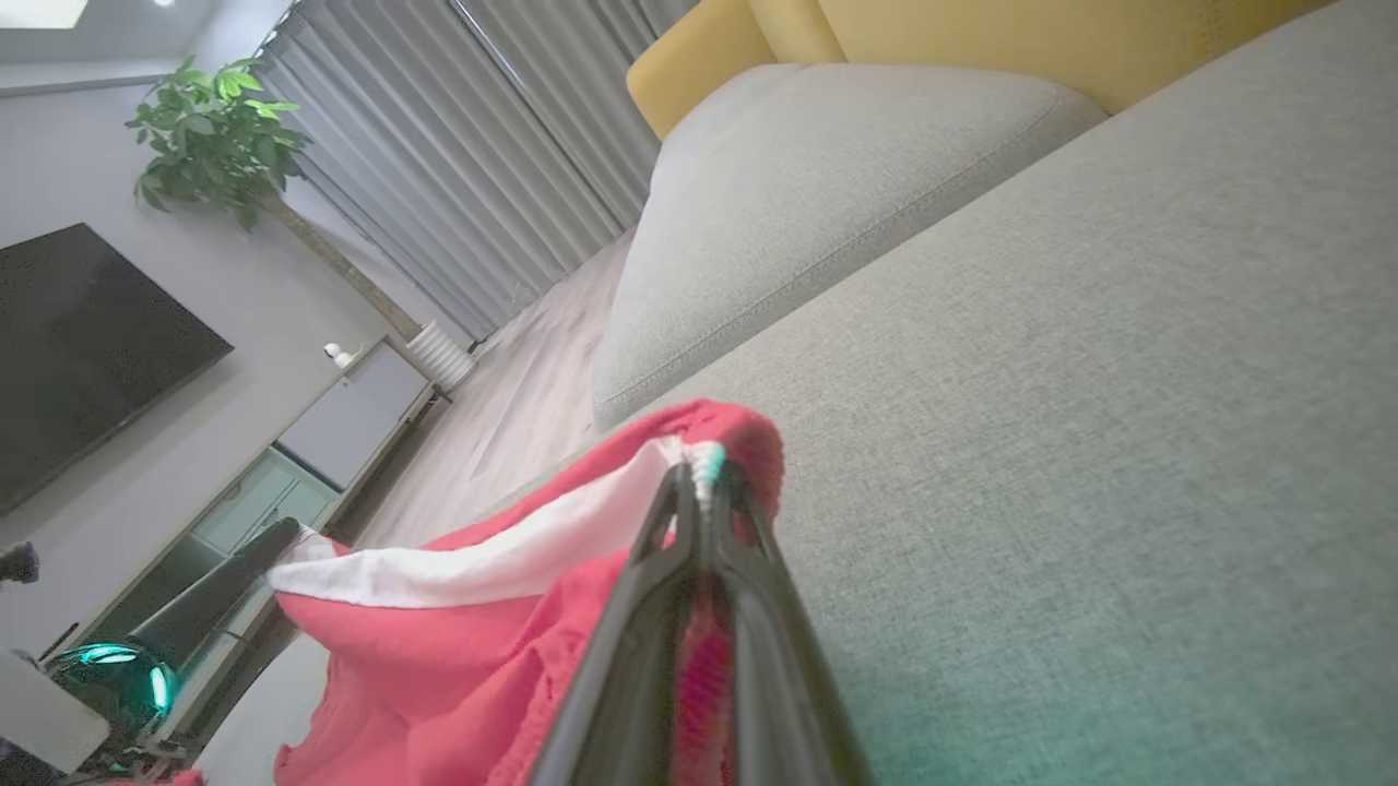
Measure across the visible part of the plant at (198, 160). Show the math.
True size ≈ 72.7 cm
Opposite edges: (152, 206), (261, 100)
Size in pixels = √((261 - 152)² + (206 - 100)²) = 152 px
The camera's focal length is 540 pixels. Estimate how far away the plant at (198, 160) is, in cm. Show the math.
Distance = focal length × true size / size in pixels = 540 × 72.7 / 152 = 258.3 cm
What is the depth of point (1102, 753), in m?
0.104
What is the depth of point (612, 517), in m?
0.130
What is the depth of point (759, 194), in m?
0.609
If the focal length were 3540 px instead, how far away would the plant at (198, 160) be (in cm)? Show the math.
Distance = focal length × true size / size in pixels = 3540 × 72.7 / 152 = 1693.1 cm
